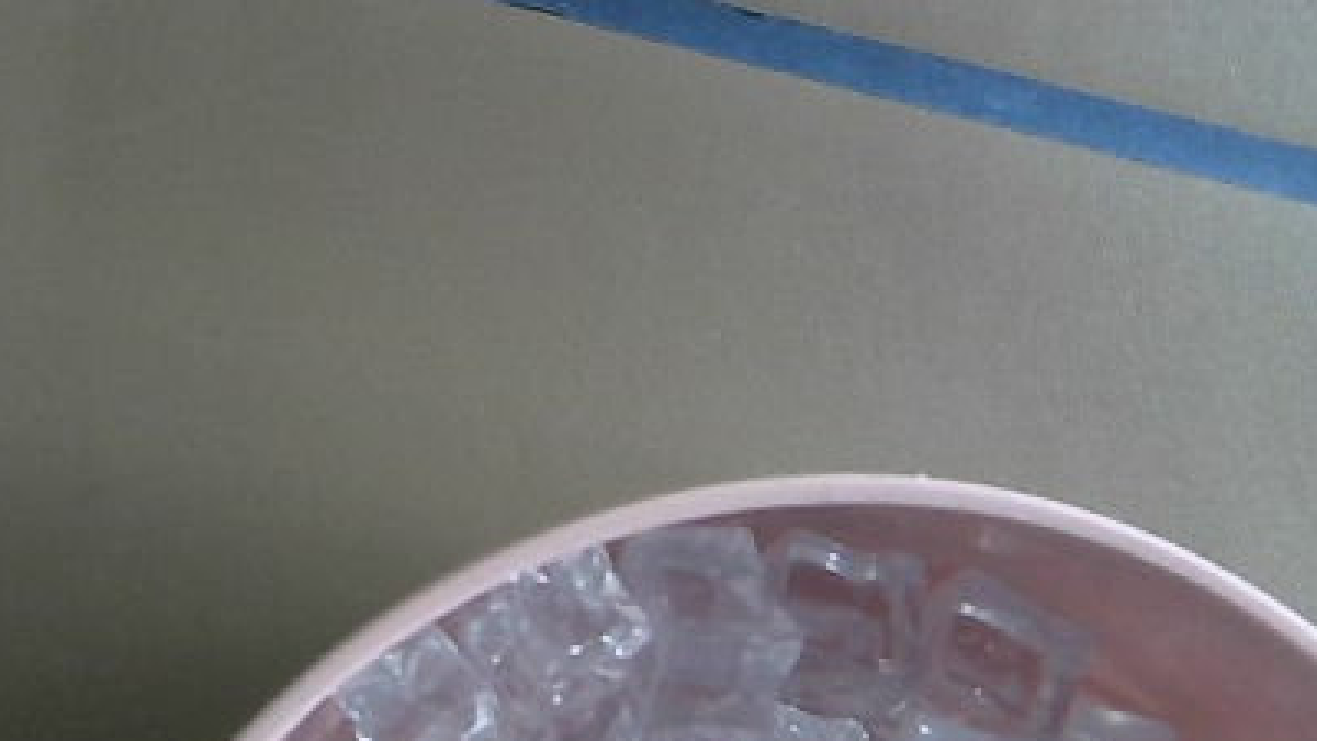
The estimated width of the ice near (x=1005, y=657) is 2.5 cm.
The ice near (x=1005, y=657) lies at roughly 23.7 cm from the camera.
